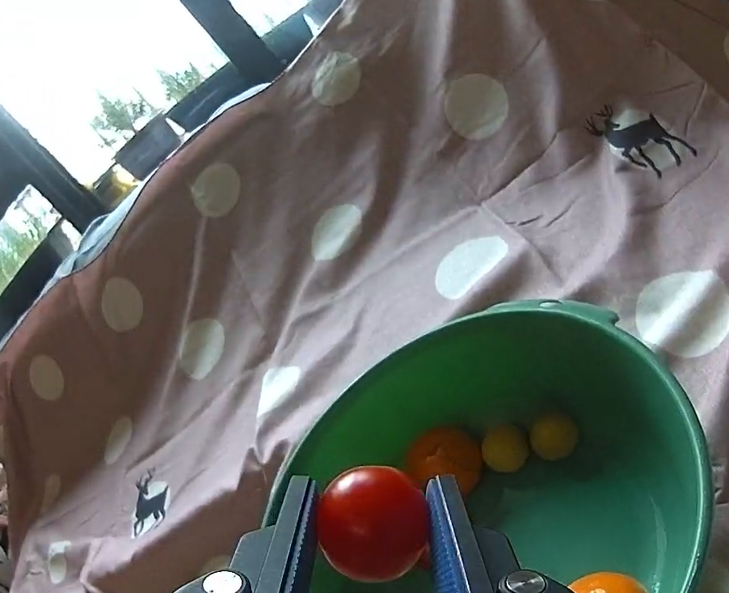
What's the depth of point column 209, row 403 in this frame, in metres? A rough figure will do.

0.49 m

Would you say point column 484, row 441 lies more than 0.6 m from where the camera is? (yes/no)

No

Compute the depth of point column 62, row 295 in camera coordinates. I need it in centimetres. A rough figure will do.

61 cm

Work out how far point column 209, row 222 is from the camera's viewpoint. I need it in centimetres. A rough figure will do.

58 cm

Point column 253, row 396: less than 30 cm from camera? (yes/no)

No

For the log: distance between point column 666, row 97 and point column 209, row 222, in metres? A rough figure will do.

0.51 m

